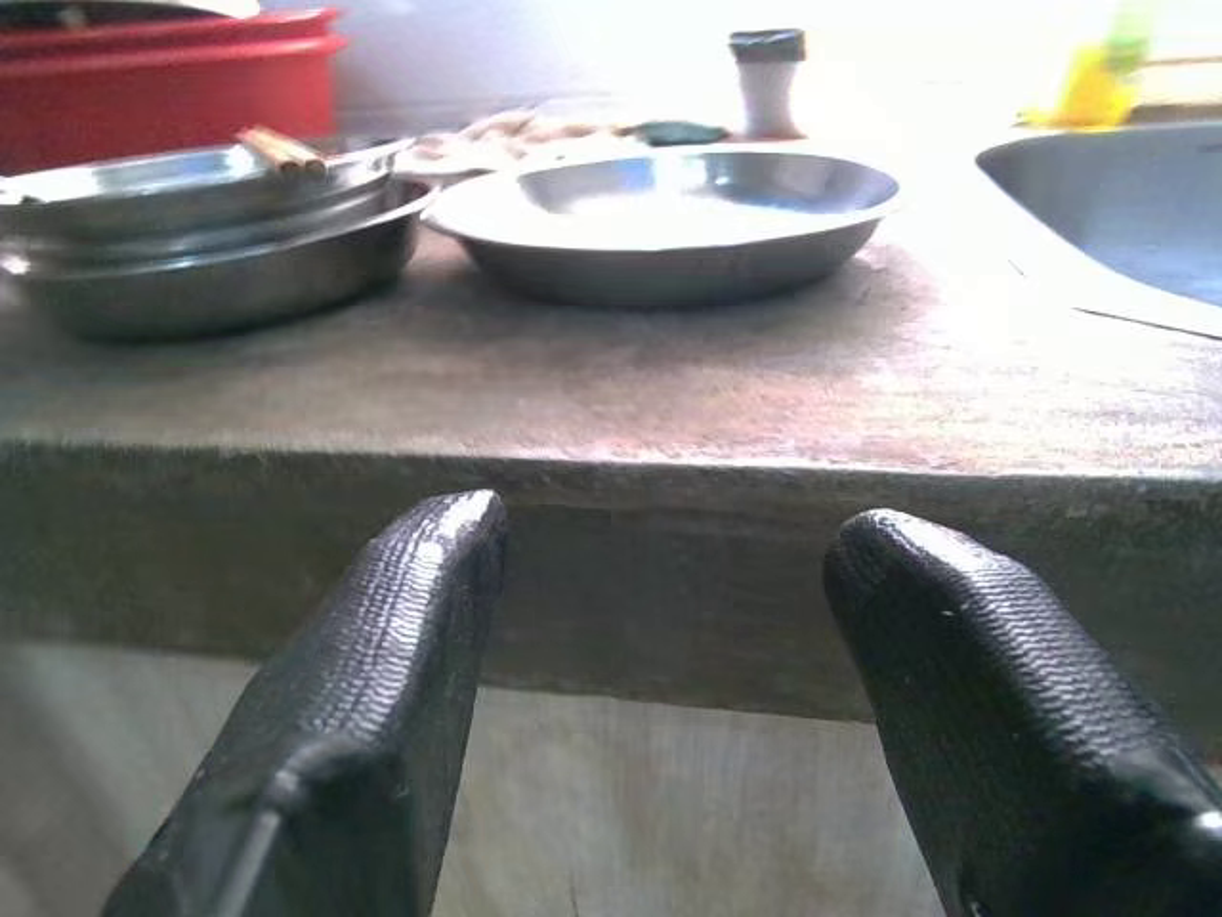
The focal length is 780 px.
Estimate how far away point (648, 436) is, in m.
0.19
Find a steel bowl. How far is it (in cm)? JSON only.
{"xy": [608, 218], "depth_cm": 36.5}
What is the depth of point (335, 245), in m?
0.27
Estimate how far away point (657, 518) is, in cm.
18.3
